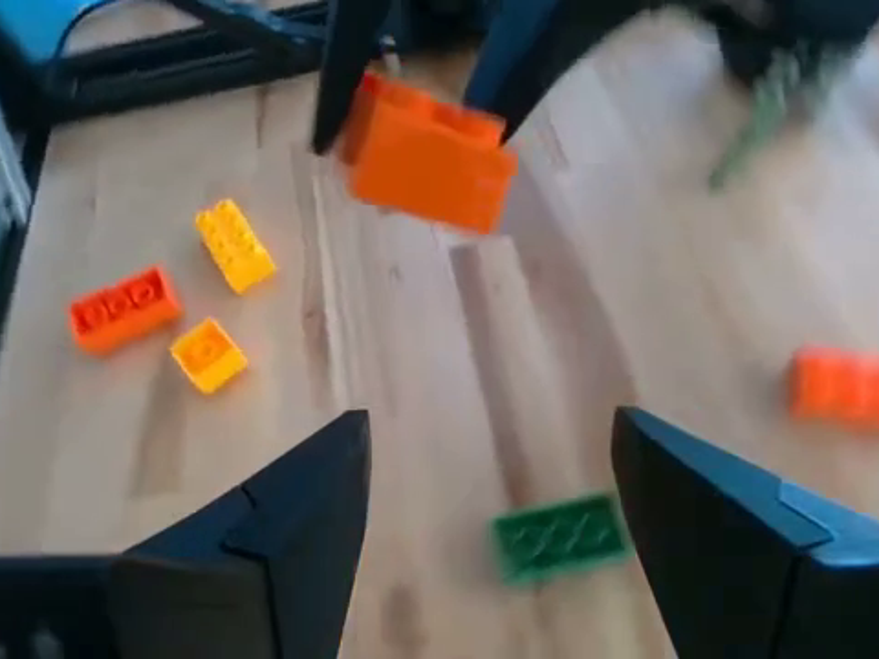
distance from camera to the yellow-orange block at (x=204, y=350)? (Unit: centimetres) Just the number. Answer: 36
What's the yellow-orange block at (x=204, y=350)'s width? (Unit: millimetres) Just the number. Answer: 33
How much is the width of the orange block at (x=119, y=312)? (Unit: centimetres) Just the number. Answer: 4
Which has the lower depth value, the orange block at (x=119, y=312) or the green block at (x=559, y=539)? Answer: green block
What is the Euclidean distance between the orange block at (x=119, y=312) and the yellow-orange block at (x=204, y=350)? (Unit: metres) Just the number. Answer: 0.07
